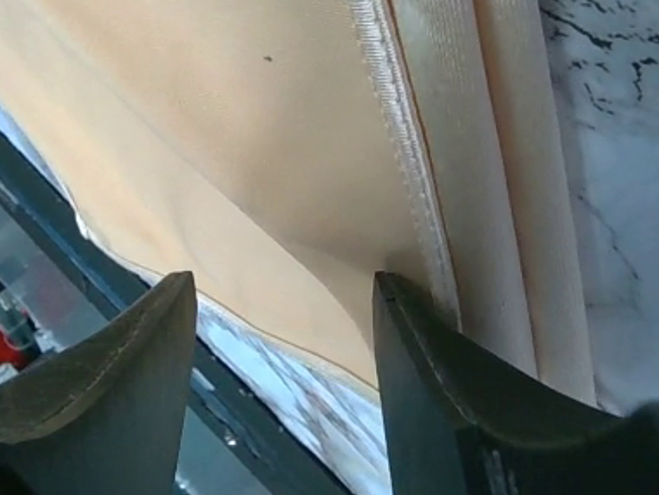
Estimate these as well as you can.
true distance pixel (287, 476) to pixel (210, 476):
254 mm.
pixel (2, 141) depth (from camera):
350 mm.
pixel (176, 398) ↔ pixel (241, 230) distance:
68 mm.
pixel (241, 230) camera range:
188 mm.
far object pixel (306, 473) vs pixel (176, 398):
Pixel (306, 473).
depth of pixel (639, 52):
80 mm.
pixel (287, 476) z distance from camera:
379 mm.
sensor-to-pixel (210, 476) distance:
607 mm.
